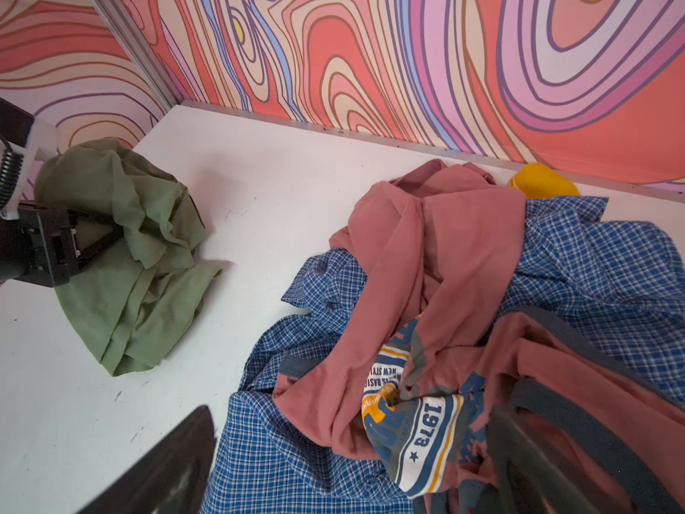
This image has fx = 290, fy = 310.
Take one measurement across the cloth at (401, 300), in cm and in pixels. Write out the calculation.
Physical size ~ 33.9 cm
Edge pixels: (336, 452), (460, 166)
Apparent size = sqrt((460 - 336)**2 + (452 - 166)**2) = 312 px
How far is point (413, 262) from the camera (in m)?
0.246
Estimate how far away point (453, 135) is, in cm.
45.9
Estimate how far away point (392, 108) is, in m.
0.469
